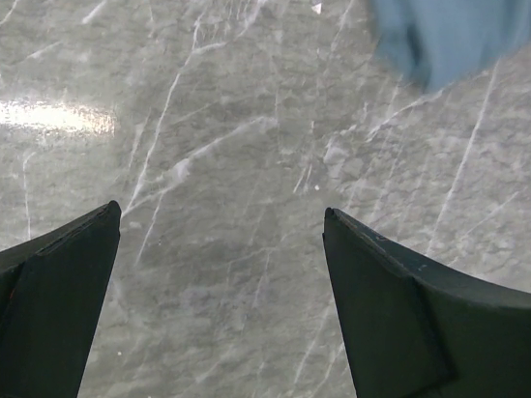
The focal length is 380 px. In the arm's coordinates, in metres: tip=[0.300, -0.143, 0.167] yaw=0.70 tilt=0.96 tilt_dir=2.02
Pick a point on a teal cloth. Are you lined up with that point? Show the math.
Teal cloth: pixel (459, 2)
Where the gripper would land if lowered straight down: (164, 198)
Error right in the image: about 0.295 m
Error up in the image: about 0.199 m
Image right, in the arm's axes = (cos(yaw), sin(yaw)) = (cos(0.70), sin(0.70)) = (0.765, 0.644)
Image up, in the arm's axes = (-sin(yaw), cos(yaw)) = (-0.644, 0.765)
Move = error right * image right + error up * image up = 0.295 * (0.765, 0.644) + 0.199 * (-0.644, 0.765) = (0.098, 0.342) m
Goal = tip + move = (0.300, -0.143) + (0.098, 0.342) = (0.398, 0.199) m
Distance to move = sqrt(0.098^2 + 0.342^2) = 0.356 m
Lined up (within 0.02 m)? 0.356 >= 0.02, so no
